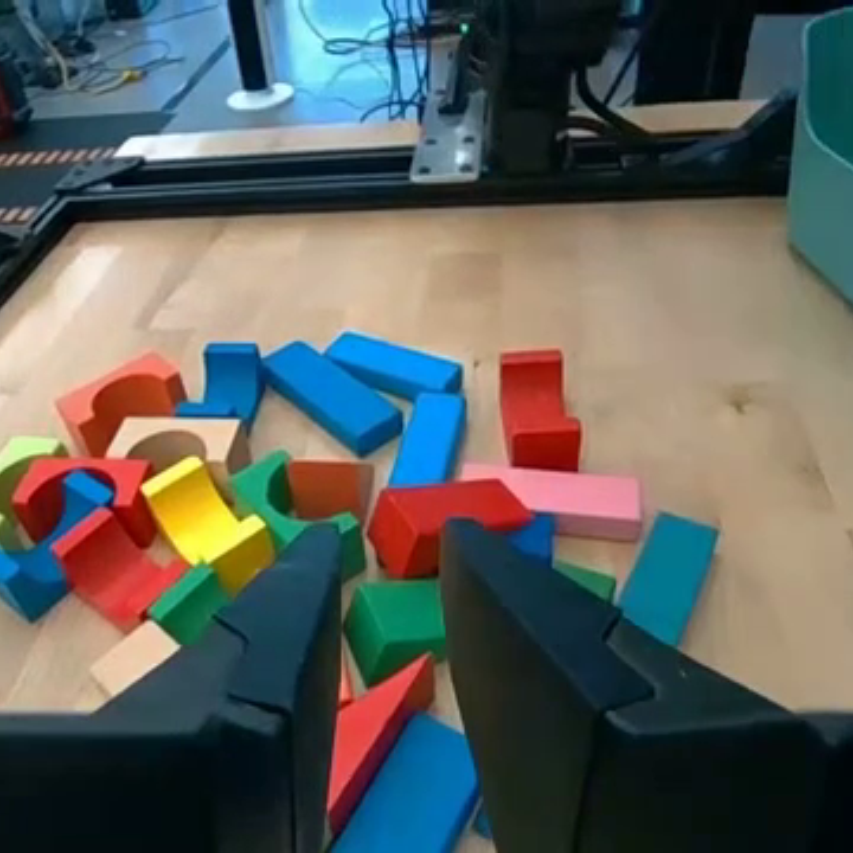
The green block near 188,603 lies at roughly 11.7 inches from the camera.
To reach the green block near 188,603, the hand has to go left.
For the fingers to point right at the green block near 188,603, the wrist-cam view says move down.
